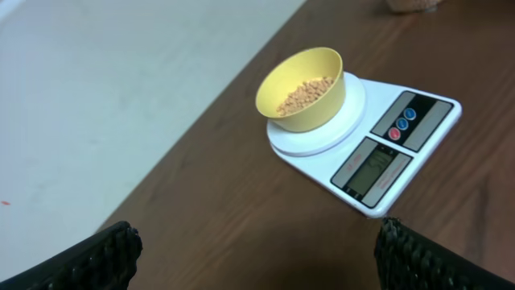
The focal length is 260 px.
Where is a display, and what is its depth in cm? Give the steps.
Location: (360, 184)
Edges: (354, 190), (385, 152)
Size in pixels = sqrt((385 - 354)^2 + (190 - 152)^2) = 49 px
Physical size: about 5.2 cm
Depth = focal length * physical size / size in pixels = 260 * 5.2 / 49 = 27.6 cm
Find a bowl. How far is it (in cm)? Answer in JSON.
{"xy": [317, 63], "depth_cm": 35.3}
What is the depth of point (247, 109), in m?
0.520
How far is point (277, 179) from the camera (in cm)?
36.0
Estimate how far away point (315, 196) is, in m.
0.307
